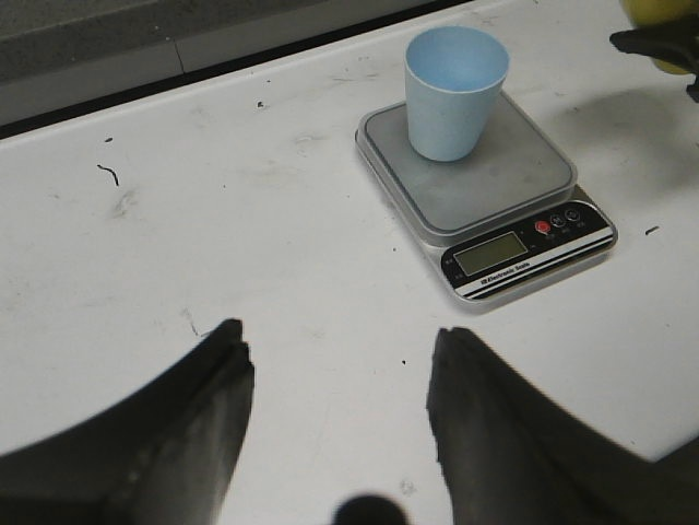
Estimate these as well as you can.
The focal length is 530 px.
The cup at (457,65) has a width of 6.5 centimetres.
